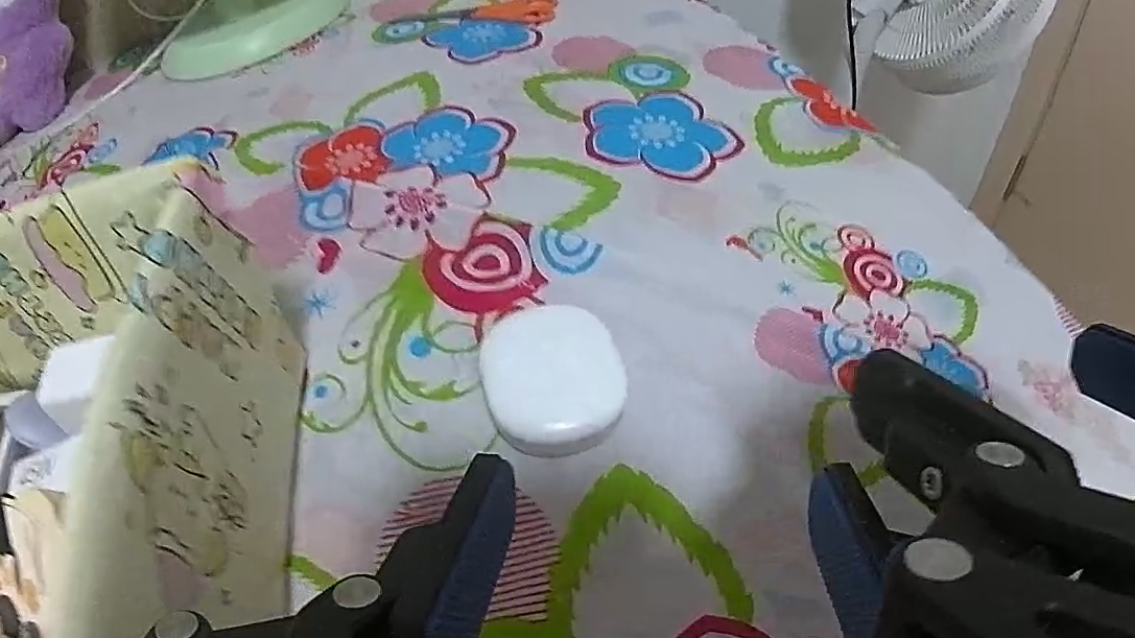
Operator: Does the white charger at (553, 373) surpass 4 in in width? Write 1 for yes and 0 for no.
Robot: 0
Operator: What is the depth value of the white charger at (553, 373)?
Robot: 8.0 in
